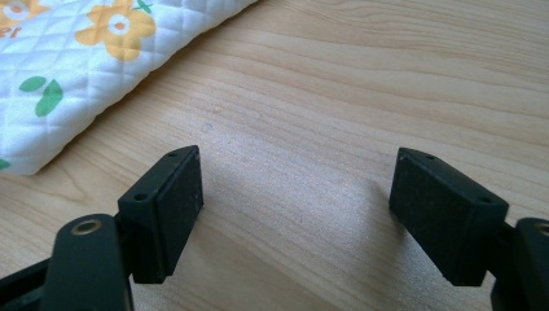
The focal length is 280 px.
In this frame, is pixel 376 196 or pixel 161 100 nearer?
pixel 376 196

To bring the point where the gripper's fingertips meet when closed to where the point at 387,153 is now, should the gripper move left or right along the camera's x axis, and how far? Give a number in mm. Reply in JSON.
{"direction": "right", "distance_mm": 37}

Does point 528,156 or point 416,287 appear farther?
point 528,156

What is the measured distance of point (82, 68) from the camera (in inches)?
4.06

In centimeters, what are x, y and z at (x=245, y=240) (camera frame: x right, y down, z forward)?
(-1.0, 3.0, 9.8)

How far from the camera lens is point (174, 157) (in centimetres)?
7.9

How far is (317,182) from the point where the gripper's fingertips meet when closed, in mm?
10

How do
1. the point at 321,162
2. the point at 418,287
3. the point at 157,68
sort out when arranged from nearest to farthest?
1. the point at 418,287
2. the point at 321,162
3. the point at 157,68

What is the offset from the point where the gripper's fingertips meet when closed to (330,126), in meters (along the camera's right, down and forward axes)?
(0.015, -0.019, 0.007)

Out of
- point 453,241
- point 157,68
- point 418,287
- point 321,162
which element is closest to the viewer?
point 453,241

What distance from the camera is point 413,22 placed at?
0.15 meters

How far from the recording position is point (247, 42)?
0.14 m

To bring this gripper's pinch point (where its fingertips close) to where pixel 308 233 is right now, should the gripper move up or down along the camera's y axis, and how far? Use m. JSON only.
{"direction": "down", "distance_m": 0.021}

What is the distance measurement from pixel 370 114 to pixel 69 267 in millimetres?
114

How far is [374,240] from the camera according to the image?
0.10 metres

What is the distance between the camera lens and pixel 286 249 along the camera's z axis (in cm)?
9.7

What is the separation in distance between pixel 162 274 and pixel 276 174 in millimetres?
56

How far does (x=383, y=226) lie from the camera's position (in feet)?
0.33

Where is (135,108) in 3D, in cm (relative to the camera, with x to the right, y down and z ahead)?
(-6.1, -2.1, 12.4)

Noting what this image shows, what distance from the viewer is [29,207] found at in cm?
10.3

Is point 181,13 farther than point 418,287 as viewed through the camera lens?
Yes

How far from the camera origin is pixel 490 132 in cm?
11.8

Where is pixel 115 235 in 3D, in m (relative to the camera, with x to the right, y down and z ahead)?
(-0.030, 0.015, 0.052)

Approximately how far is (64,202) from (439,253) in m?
0.12

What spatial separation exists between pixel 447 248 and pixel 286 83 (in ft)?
0.30

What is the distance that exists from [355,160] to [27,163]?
122mm
